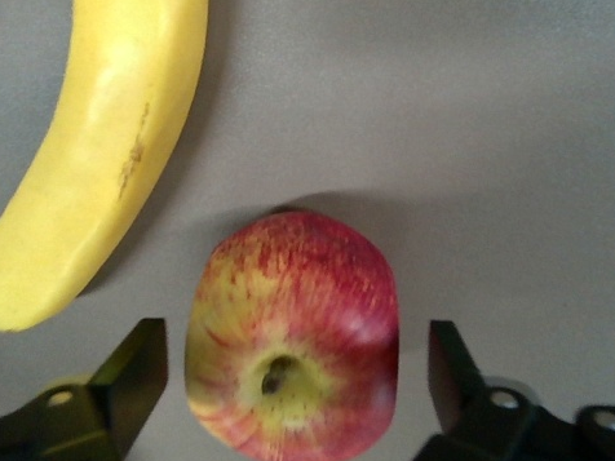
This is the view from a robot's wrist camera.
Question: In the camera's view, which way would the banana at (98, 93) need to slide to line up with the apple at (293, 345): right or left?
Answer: Right

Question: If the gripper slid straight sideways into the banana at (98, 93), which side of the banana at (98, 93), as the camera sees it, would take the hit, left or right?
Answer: Right

